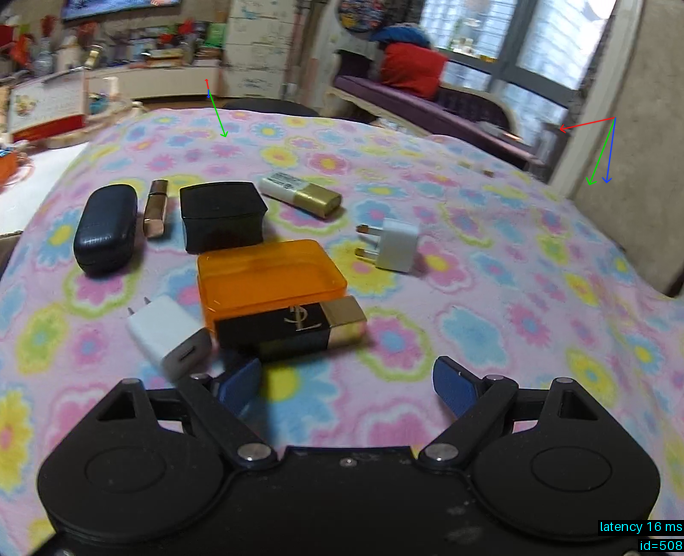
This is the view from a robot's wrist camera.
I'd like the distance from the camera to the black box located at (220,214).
20.9 cm
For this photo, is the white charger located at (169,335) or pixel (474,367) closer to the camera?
the white charger located at (169,335)
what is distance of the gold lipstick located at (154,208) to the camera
21.8 cm
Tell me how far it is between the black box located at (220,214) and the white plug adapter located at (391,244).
12.7 cm
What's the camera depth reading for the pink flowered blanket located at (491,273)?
27.2 cm
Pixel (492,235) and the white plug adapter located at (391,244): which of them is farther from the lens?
pixel (492,235)
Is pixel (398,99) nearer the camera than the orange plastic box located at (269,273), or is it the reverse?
the orange plastic box located at (269,273)
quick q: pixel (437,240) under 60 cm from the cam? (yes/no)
yes
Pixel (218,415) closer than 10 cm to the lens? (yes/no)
yes
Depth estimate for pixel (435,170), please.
48.4 cm
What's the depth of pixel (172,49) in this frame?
178.9 cm
